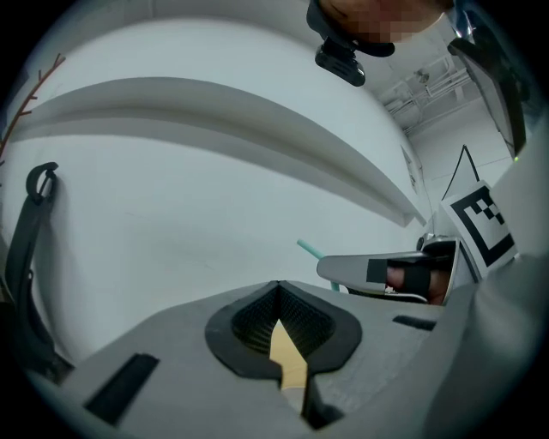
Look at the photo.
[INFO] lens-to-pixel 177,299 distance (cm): 31.6
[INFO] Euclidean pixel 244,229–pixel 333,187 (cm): 48.6
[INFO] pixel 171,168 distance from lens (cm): 35.1
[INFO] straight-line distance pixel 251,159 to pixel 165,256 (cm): 44.8
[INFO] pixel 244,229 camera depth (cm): 43.0
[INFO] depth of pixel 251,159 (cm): 46.7
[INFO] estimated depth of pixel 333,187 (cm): 62.2
